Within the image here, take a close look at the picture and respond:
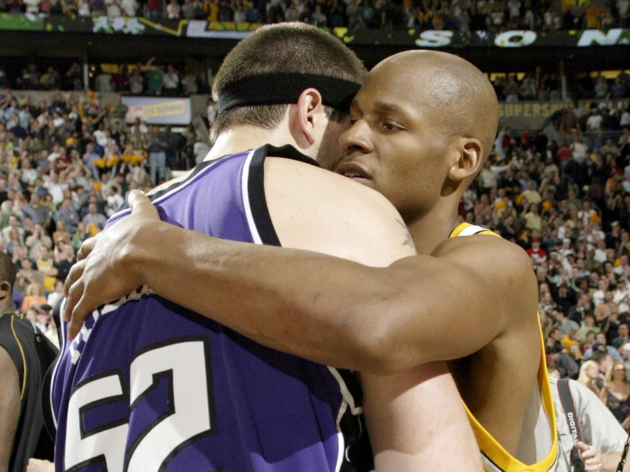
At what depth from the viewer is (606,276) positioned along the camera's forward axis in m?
14.3

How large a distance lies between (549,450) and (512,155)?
18.5 metres

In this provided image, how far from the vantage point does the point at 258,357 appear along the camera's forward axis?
4.89ft

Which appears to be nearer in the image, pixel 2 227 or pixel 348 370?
pixel 348 370

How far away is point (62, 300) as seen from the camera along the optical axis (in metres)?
2.01

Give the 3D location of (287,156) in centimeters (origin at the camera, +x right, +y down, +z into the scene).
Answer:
(-6, -16, 160)

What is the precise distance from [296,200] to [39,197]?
13.7 m

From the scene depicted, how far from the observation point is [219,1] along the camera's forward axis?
23953 mm

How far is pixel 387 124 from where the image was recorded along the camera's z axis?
2170 millimetres

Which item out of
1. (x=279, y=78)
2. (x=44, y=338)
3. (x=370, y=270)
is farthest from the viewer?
(x=44, y=338)

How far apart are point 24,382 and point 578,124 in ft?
67.1

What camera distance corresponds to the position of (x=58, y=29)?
2191 cm

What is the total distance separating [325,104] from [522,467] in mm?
1008

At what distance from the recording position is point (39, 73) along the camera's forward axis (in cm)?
2298

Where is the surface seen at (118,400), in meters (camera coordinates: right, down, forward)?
(-0.39, 0.33, 1.58)

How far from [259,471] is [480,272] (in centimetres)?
61

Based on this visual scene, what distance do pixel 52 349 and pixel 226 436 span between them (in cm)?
296

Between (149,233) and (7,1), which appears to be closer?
(149,233)

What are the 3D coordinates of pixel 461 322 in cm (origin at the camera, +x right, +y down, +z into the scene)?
(26, 16, 142)

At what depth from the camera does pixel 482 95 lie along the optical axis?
88.7 inches

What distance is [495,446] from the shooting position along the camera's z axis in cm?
186

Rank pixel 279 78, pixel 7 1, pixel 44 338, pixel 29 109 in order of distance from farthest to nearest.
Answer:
1. pixel 7 1
2. pixel 29 109
3. pixel 44 338
4. pixel 279 78

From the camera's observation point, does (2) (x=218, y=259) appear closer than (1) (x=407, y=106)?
Yes
